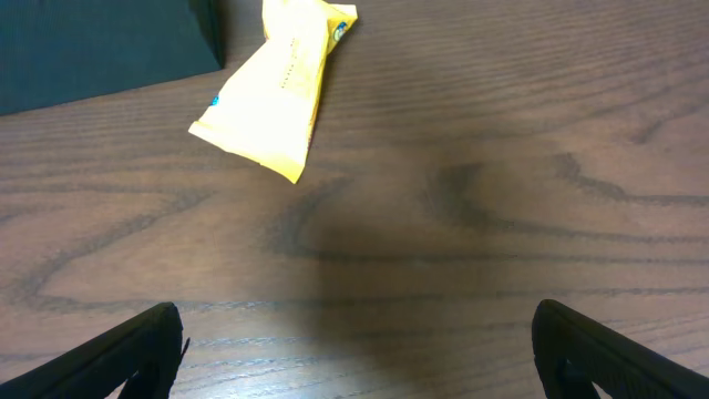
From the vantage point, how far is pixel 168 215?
20.6 centimetres

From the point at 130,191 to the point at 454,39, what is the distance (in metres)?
0.23

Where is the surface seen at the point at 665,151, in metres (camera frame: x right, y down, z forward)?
(0.192, -0.029, 0.217)

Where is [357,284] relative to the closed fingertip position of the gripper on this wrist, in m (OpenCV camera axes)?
(0.004, 0.012, 0.099)

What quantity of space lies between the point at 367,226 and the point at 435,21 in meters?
0.15

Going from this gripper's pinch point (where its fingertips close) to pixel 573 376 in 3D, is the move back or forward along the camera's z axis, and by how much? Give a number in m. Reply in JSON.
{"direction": "back", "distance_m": 0.018}

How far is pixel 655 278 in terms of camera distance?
0.19 m

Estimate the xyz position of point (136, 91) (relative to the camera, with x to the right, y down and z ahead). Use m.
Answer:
(-0.139, -0.069, 0.232)

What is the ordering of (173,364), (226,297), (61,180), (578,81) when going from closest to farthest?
(173,364) < (226,297) < (61,180) < (578,81)

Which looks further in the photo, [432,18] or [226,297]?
[432,18]

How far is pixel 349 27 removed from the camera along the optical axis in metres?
0.23

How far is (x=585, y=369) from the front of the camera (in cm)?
7.1

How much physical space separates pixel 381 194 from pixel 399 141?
0.04 m

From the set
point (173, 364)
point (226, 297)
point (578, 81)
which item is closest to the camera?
point (173, 364)

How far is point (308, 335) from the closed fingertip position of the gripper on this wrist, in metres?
0.10

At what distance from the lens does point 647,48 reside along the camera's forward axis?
0.792ft

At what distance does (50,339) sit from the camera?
18.5 centimetres

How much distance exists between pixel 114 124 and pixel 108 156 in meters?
0.02

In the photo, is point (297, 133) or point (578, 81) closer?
point (297, 133)

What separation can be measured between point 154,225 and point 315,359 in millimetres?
117

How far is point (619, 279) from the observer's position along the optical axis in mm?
194

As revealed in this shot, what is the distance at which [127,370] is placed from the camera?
77 millimetres

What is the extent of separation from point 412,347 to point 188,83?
210 millimetres

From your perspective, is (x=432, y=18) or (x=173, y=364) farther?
(x=432, y=18)

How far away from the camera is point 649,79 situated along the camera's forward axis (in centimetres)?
23.4

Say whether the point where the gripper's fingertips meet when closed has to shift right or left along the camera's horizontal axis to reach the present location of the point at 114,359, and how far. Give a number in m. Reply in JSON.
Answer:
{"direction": "left", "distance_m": 0.048}

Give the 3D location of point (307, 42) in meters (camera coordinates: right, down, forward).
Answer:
(-0.026, -0.091, 0.209)
